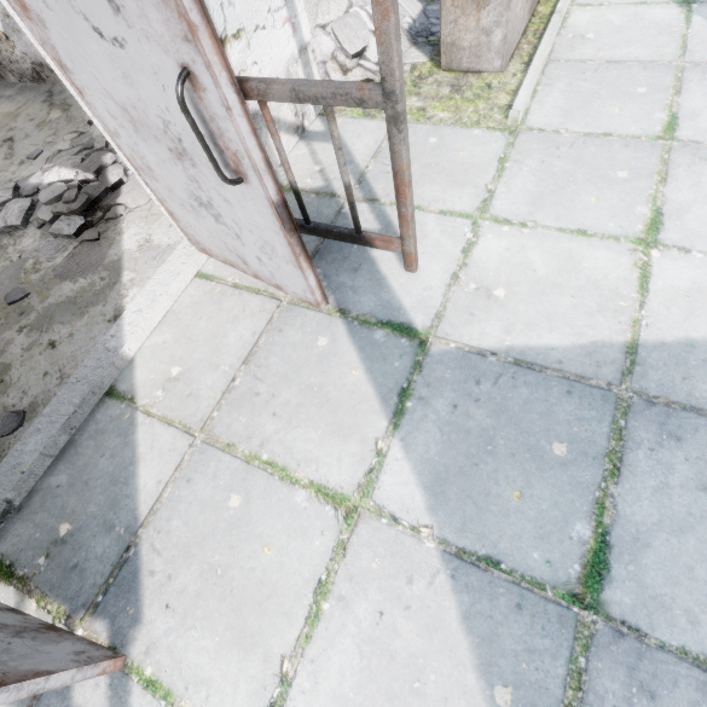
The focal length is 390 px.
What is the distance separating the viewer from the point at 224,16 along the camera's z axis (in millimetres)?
2527

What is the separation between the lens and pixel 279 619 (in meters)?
1.68

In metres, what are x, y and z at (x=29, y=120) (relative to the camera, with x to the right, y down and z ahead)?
(-3.69, -2.66, 4.58)

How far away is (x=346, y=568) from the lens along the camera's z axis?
1722 mm

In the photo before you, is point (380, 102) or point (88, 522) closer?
point (380, 102)

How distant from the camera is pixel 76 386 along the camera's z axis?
2.44 m

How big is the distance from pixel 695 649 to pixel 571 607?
1.36ft

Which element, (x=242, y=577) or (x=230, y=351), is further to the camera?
(x=230, y=351)

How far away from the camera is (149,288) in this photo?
2.76 meters

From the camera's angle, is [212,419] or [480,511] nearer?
[480,511]

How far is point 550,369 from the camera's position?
1987 mm

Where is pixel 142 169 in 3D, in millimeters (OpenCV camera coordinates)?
(-1201, -1046, 2259)

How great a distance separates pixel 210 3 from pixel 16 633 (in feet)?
11.2

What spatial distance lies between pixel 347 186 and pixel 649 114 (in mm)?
2441

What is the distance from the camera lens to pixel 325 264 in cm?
268

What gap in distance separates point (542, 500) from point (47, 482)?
2.65 metres

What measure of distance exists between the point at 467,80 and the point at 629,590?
391 cm

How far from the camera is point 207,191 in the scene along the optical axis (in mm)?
1983

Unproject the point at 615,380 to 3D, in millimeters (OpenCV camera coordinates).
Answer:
(1314, 133, 1891)

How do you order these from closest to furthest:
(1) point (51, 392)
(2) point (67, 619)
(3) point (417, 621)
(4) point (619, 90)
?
(3) point (417, 621)
(2) point (67, 619)
(1) point (51, 392)
(4) point (619, 90)

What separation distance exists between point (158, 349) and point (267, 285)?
0.83m

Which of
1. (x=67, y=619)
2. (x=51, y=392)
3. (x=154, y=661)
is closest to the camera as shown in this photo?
(x=154, y=661)

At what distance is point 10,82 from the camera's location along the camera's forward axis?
5298mm
